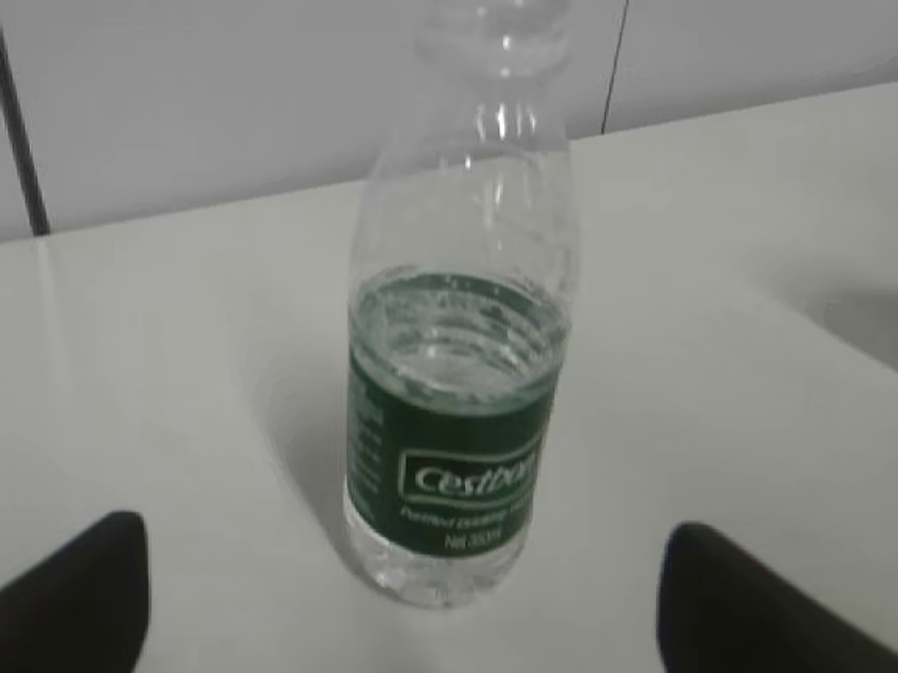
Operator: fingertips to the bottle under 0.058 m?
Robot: No.
